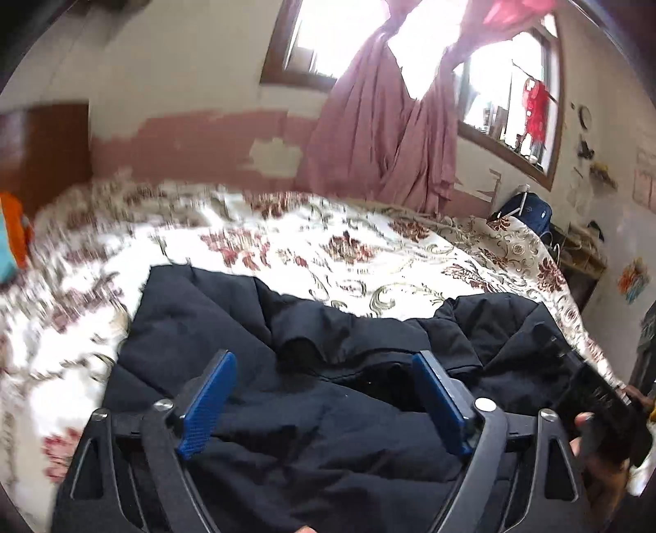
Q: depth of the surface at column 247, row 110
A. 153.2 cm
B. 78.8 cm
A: B.
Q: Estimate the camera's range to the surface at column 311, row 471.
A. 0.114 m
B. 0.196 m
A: A.
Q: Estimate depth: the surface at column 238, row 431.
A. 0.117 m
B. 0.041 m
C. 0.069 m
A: A.
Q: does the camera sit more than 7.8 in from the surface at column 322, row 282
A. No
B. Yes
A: B.
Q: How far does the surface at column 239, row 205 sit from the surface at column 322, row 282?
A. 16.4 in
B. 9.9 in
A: A.
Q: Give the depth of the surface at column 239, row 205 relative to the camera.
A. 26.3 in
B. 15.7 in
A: A.
